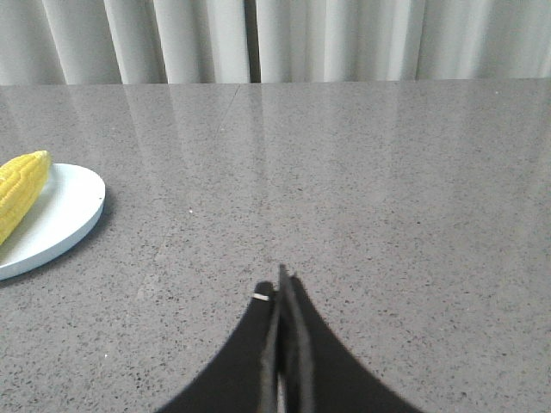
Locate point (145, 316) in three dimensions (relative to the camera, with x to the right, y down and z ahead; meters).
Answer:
(-0.096, 0.090, 0.319)

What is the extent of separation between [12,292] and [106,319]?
92 millimetres

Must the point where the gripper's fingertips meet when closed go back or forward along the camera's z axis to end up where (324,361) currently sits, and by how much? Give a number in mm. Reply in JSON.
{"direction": "back", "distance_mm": 42}

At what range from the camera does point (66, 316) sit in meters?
0.323

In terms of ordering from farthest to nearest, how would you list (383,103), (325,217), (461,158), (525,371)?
1. (383,103)
2. (461,158)
3. (325,217)
4. (525,371)

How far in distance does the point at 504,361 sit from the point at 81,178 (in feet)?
1.399

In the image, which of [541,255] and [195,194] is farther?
[195,194]

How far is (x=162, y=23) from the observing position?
0.736m

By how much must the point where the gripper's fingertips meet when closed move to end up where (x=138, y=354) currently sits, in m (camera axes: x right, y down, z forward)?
(-0.095, 0.076, 0.175)

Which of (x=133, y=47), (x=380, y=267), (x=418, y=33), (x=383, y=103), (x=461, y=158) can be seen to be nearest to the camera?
(x=380, y=267)

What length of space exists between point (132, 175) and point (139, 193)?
0.045 meters

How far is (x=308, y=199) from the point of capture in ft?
1.453

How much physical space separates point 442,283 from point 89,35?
727mm

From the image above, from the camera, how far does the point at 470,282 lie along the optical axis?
0.334m

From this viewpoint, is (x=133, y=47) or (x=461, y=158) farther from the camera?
(x=133, y=47)

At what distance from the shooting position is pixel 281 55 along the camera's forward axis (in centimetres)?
75.7

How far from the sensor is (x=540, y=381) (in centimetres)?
26.2

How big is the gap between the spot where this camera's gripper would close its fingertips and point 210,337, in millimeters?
201

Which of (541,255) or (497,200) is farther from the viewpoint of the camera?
(497,200)

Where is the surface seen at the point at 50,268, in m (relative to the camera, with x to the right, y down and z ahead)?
(-0.192, 0.062, 0.370)

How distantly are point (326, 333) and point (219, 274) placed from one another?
0.911 ft

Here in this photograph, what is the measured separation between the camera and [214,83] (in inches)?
30.46

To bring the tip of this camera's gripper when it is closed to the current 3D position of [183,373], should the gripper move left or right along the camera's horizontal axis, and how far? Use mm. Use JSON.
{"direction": "left", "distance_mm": 61}

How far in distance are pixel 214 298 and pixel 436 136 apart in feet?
1.223

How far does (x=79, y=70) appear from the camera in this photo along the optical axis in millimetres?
795

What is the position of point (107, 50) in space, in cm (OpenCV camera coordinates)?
(-30.6, -27.0, 78.8)

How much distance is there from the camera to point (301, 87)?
73.6cm
